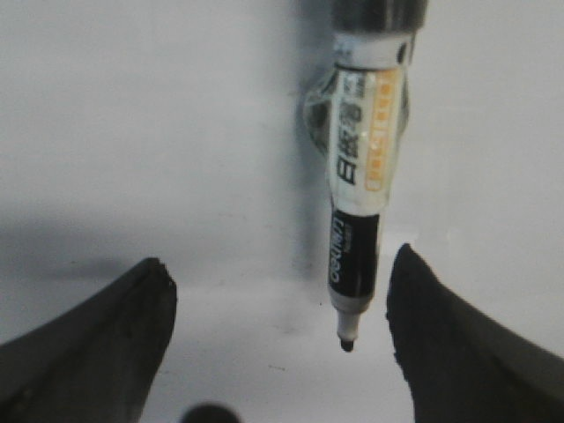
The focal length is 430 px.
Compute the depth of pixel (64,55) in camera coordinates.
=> ~0.108 metres
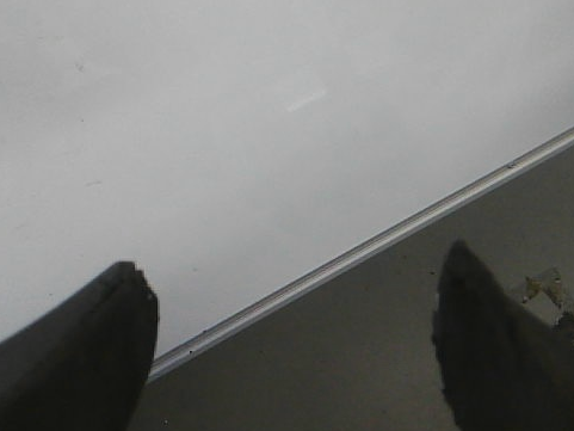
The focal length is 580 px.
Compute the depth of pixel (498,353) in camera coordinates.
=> ~0.091 metres
